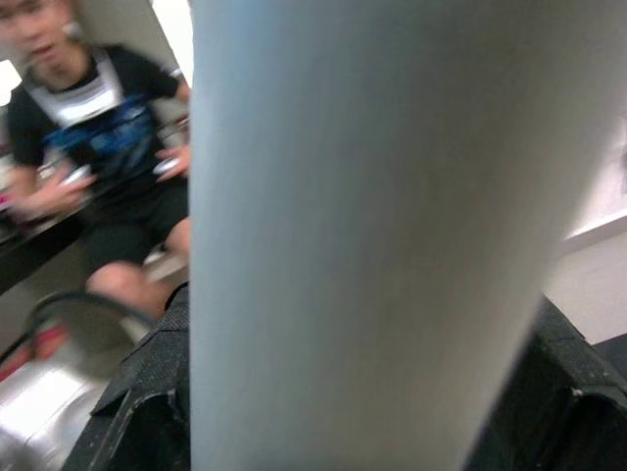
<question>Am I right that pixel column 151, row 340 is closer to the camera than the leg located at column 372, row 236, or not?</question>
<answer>no</answer>
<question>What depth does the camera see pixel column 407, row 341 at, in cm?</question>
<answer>5.1cm</answer>
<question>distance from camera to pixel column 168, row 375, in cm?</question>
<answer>6.2cm</answer>
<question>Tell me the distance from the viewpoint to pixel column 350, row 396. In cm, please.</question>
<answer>5.3cm</answer>
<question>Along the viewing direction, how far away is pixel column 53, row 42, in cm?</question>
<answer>96.0cm</answer>
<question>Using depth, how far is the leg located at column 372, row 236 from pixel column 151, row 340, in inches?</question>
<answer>1.8in</answer>
